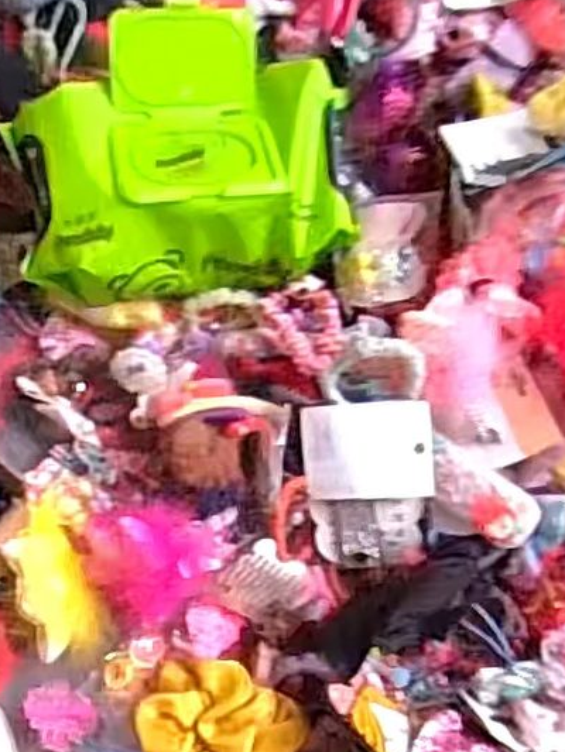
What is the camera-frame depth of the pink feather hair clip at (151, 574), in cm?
57.1
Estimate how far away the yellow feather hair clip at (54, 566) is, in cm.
58.0
